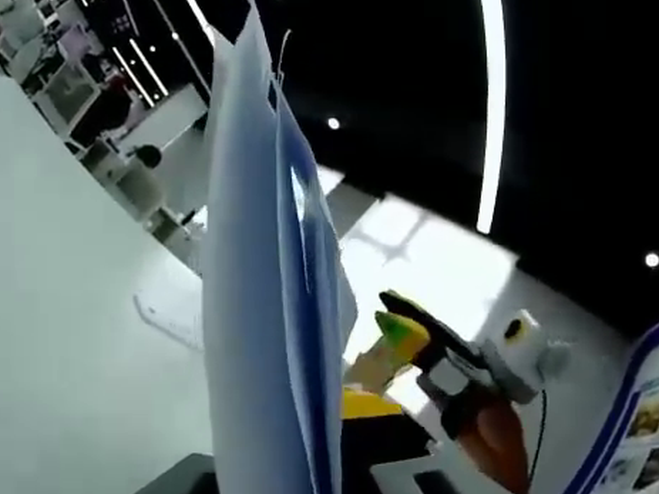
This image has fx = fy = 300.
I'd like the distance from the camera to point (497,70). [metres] 1.30
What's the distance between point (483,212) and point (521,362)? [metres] 2.43
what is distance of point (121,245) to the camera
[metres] 0.47
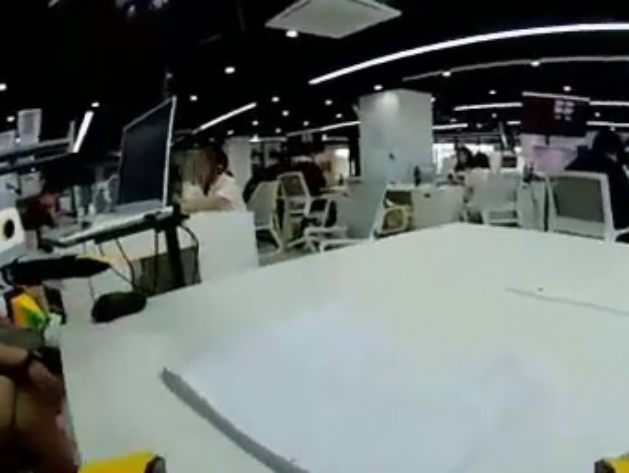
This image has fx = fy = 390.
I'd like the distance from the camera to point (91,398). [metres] 0.32
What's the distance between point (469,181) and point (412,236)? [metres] 3.08
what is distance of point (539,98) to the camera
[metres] 2.52
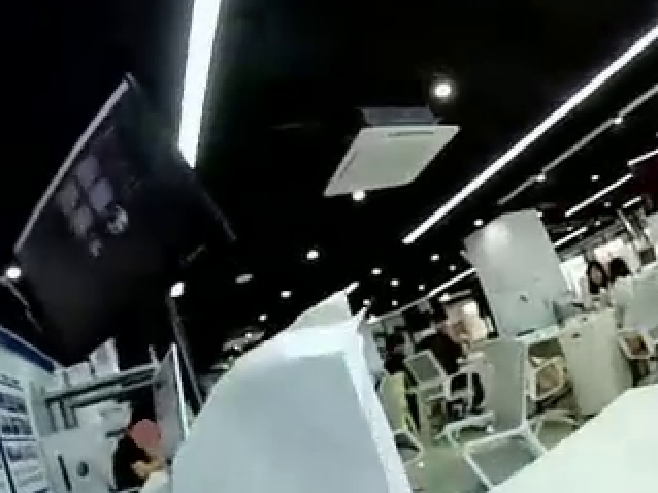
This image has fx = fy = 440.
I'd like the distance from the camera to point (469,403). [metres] 3.92
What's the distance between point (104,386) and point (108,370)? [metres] 0.23
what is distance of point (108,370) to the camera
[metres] 4.37
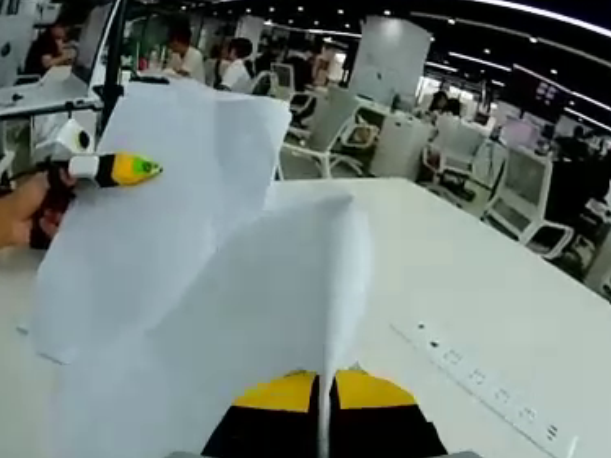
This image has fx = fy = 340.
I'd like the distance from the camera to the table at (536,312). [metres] 0.51
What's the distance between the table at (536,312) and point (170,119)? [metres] 0.65
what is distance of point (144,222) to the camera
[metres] 0.31
